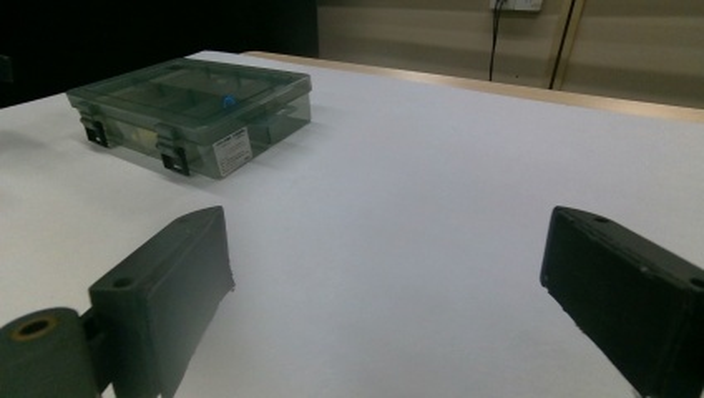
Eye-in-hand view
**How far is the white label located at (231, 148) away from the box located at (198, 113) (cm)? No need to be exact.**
approximately 4 cm

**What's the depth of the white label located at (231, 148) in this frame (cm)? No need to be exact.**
approximately 29 cm

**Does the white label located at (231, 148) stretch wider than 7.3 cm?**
no

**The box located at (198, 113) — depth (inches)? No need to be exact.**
approximately 11 in

